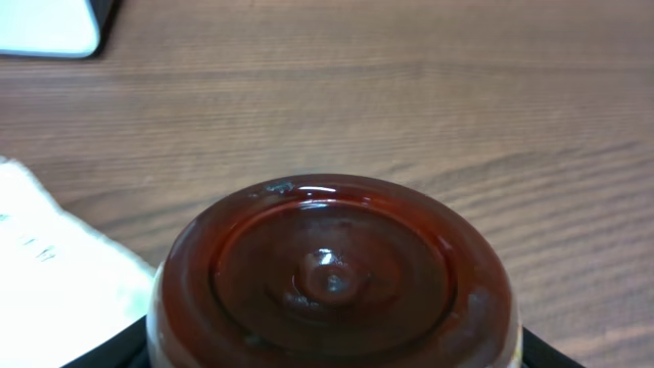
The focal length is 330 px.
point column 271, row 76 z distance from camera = 9.7 inches.
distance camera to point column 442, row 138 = 9.3 inches.
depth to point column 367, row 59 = 10.7 inches.
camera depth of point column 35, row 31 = 8.2 inches.
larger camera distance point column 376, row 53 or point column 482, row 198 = Point column 376, row 53.
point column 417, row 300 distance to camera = 3.0 inches.
